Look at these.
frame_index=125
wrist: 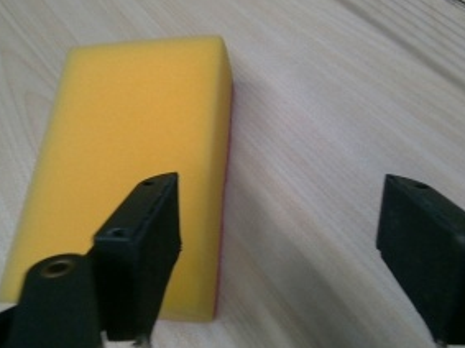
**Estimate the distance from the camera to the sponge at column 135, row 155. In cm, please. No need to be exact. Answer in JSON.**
{"value_cm": 13}

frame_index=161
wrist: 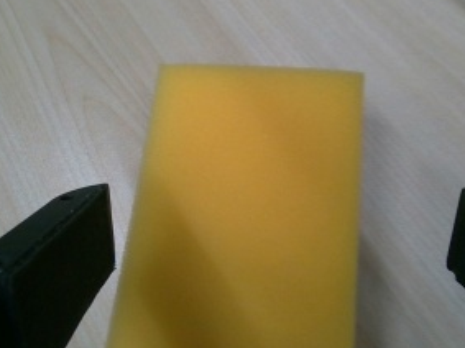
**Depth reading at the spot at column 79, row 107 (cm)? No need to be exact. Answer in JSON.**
{"value_cm": 16}

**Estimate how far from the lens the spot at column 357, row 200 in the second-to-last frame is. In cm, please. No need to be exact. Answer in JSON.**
{"value_cm": 14}

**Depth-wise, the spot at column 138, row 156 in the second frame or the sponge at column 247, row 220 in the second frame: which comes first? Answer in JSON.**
{"value": "sponge at column 247, row 220 in the second frame"}

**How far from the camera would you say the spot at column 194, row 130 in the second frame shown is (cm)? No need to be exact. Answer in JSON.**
{"value_cm": 12}

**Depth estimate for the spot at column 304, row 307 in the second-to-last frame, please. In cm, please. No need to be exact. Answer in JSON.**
{"value_cm": 13}

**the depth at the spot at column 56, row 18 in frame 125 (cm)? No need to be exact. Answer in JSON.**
{"value_cm": 22}

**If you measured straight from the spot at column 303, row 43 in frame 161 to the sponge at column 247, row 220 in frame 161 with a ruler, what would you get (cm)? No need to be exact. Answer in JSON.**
{"value_cm": 9}

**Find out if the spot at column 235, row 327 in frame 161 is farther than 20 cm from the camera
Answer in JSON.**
{"value": false}

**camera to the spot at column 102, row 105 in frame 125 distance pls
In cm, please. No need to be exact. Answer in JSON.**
{"value_cm": 15}

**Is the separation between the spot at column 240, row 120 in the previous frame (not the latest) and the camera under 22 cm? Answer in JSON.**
{"value": true}

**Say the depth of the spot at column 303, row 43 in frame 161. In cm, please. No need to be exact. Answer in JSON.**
{"value_cm": 16}

